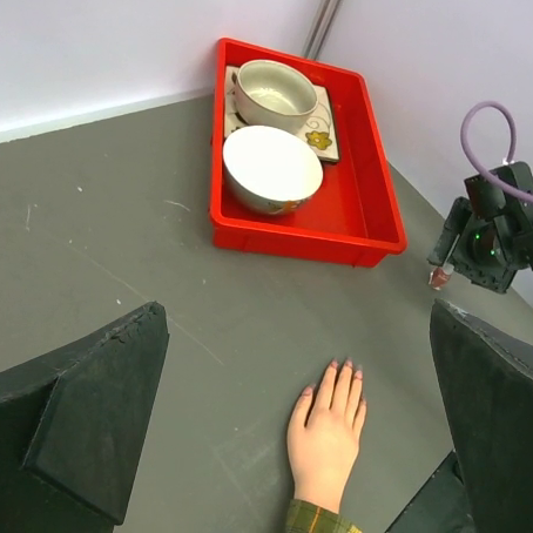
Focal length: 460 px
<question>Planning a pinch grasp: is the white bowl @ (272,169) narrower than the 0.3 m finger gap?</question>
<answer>yep</answer>
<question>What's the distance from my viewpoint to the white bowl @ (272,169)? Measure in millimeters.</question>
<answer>around 694 mm</answer>
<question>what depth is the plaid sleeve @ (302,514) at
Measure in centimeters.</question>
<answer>around 45.1 cm</answer>
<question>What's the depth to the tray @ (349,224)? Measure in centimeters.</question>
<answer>around 77.2 cm</answer>
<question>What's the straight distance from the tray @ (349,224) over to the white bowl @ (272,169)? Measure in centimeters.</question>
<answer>around 16.7 cm</answer>
